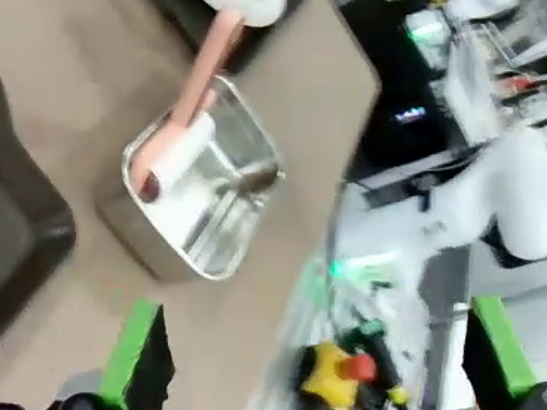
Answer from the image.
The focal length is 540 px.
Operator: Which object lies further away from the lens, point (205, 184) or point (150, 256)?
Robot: point (205, 184)
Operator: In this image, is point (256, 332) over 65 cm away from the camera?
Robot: no
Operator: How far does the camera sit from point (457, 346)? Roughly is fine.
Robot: 115 cm
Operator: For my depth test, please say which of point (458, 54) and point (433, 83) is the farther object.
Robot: point (458, 54)
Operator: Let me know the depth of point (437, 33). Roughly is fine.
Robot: 181 cm
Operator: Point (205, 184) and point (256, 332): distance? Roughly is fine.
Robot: 15 cm
